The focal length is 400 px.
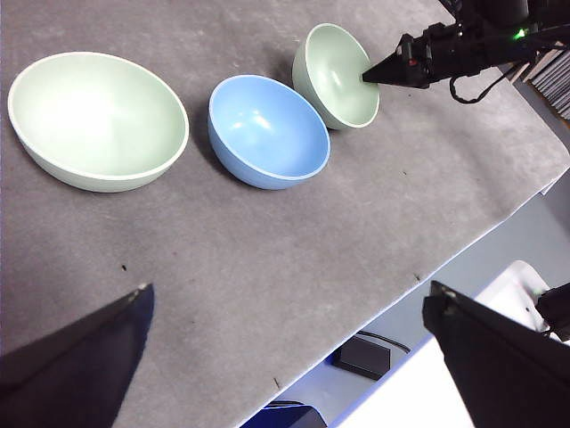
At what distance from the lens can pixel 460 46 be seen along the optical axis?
472 mm

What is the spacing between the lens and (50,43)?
1.405ft

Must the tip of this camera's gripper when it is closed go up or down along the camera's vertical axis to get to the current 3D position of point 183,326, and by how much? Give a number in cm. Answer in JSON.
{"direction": "down", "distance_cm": 6.6}

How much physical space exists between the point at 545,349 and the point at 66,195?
36.8cm

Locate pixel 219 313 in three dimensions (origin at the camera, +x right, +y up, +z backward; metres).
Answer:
(-0.063, -0.087, -0.356)

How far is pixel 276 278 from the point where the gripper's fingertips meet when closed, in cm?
27.0

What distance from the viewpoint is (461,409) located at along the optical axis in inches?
16.72

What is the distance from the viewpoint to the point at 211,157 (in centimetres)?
44.4

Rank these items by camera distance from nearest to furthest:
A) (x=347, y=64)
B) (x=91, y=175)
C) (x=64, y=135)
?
(x=91, y=175) → (x=64, y=135) → (x=347, y=64)

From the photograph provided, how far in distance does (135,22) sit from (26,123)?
234 millimetres

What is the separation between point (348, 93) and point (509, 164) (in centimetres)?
35.4

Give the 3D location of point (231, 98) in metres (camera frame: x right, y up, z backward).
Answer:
(-0.067, 0.128, -0.447)

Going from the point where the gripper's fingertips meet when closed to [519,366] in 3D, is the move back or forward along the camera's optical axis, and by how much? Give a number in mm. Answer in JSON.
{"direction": "back", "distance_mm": 44}

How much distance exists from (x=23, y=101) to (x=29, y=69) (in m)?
0.027

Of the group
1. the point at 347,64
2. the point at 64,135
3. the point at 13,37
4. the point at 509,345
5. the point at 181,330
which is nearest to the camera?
the point at 509,345

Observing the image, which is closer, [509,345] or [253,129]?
[509,345]

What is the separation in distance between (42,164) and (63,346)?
0.274 m

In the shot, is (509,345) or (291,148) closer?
(509,345)

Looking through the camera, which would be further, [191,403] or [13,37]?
[13,37]

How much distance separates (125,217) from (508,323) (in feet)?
1.099

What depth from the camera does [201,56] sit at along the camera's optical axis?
0.520 m

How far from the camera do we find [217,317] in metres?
0.354

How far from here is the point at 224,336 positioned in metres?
0.348

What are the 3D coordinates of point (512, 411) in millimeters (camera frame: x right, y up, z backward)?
(50, -45, -92)

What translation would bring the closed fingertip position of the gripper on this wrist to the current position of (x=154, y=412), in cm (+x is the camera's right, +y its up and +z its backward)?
(-10.0, -11.8, -16.5)

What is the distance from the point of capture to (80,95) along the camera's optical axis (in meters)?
0.380

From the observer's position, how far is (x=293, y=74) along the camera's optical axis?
0.537 metres
